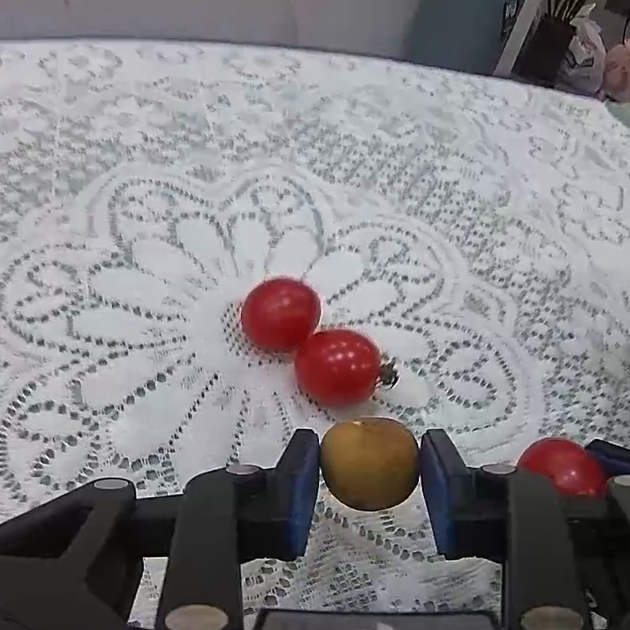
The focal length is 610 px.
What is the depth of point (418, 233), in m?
0.332
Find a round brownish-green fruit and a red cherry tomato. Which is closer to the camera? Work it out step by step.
Round brownish-green fruit: pixel (366, 456), depth ≈ 14.2 cm
Red cherry tomato: pixel (281, 310), depth ≈ 23.0 cm
Comparison: 14.2 < 23.0
Closer to the camera: round brownish-green fruit
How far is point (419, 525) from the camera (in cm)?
20.6
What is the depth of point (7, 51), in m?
0.359
